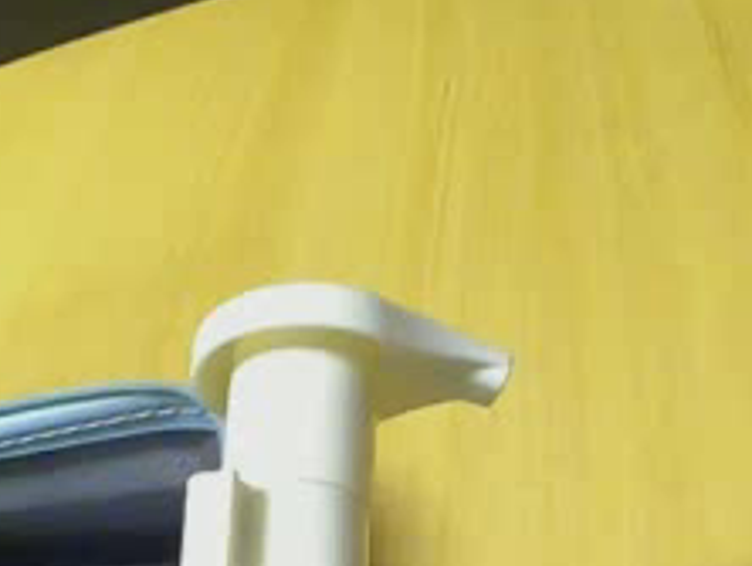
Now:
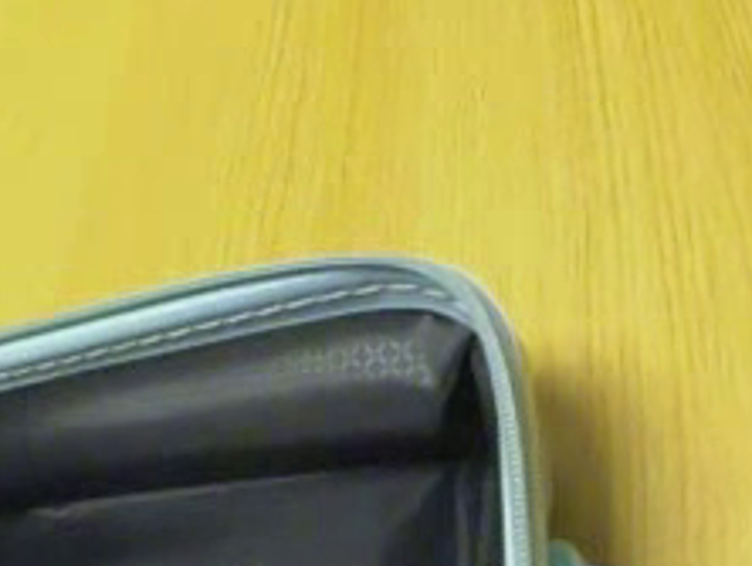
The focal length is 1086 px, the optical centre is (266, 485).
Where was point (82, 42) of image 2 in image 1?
[31, 182]
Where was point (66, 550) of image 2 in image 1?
out of view
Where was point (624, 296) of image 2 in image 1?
[418, 427]
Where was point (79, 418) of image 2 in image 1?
out of view
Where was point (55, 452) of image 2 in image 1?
out of view
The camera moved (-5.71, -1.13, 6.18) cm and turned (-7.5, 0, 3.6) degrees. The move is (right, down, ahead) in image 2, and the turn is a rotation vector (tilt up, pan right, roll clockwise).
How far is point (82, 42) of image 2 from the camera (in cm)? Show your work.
Match in image 1: (31, 182)
Lens distortion: too large to triangulate
Estimated depth ≈ 50.2 cm
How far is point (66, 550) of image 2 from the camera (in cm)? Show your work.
Match in image 1: out of view, so can't triangulate
Estimated depth ≈ 32.5 cm
